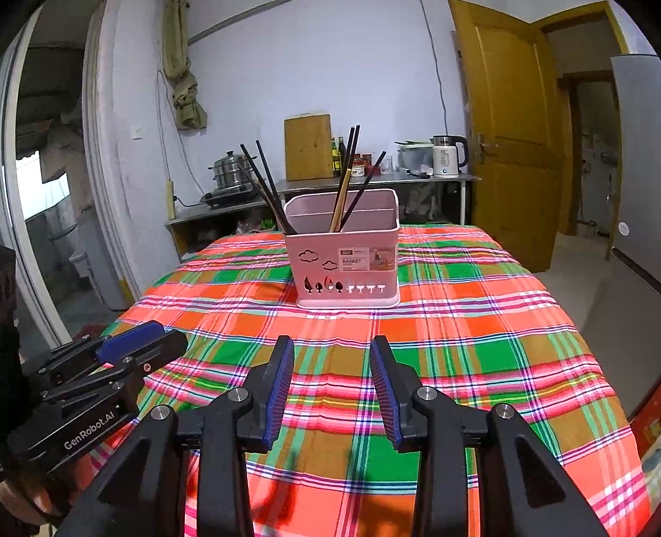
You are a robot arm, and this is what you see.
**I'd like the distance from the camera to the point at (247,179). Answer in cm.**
148.1 cm

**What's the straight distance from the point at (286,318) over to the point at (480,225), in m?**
1.556 m

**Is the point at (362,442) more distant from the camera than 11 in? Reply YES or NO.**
NO

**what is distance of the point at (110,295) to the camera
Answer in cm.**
160.4 cm

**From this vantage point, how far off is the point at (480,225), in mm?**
1480 mm

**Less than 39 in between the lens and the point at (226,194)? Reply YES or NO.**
NO

